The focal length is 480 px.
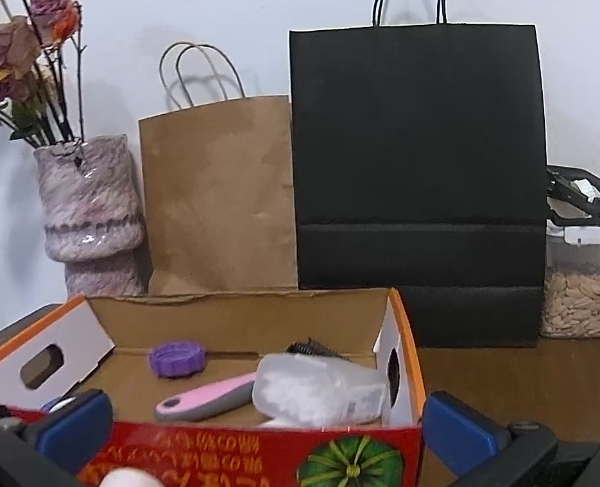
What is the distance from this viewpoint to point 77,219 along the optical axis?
529mm

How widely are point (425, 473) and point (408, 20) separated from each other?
1.603ft

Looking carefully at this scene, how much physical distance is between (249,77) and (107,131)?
223mm

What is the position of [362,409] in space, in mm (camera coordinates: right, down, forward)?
(44, 112, 310)

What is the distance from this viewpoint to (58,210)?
0.527 m

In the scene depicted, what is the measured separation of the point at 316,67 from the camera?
18.07 inches

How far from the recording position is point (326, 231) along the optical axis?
1.584 feet

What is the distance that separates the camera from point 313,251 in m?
0.489

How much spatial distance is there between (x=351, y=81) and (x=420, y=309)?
24.0 cm

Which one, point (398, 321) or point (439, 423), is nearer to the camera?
point (439, 423)

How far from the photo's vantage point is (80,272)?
561 millimetres

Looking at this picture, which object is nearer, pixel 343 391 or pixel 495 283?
pixel 343 391

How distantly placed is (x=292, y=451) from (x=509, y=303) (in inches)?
12.27

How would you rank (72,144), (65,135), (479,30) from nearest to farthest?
1. (479,30)
2. (72,144)
3. (65,135)

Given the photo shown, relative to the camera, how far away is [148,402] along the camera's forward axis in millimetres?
393

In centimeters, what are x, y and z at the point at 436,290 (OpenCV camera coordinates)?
(13.9, 4.6, 46.9)

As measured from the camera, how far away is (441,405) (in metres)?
0.118

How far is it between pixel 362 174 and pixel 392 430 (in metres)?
0.289

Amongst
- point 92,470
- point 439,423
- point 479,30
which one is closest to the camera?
point 439,423

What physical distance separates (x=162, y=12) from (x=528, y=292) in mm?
568

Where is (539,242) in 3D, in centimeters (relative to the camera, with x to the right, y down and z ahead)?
(23.9, -0.4, 43.5)

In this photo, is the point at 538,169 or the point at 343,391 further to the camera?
the point at 538,169

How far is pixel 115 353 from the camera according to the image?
48.6 cm
